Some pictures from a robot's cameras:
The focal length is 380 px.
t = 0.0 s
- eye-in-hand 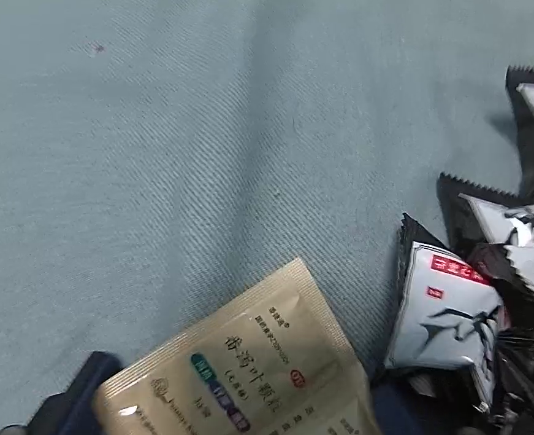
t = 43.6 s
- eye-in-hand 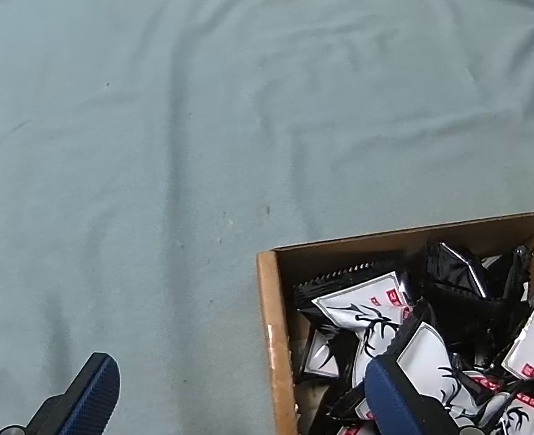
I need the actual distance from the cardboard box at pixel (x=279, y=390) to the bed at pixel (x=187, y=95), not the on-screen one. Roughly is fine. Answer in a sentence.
The direct distance between the cardboard box at pixel (x=279, y=390) and the bed at pixel (x=187, y=95) works out to 26 centimetres.
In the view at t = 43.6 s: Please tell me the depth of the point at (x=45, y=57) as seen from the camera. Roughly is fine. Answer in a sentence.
The range from the camera to the point at (x=45, y=57) is 37 centimetres.
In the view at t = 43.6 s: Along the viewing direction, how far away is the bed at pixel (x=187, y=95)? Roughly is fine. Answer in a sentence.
The estimated depth of the bed at pixel (x=187, y=95) from the camera is 31 centimetres.
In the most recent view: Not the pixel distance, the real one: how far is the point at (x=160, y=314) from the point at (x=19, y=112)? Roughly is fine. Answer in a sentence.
The segment joining the point at (x=160, y=314) and the point at (x=19, y=112) has a length of 29 centimetres.
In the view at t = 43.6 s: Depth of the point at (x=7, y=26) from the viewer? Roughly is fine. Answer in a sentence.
The distance from the camera to the point at (x=7, y=26) is 46 centimetres.
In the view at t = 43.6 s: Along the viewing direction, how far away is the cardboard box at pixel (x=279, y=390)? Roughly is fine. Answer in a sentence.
The distance between the lens and the cardboard box at pixel (x=279, y=390) is 13 centimetres.
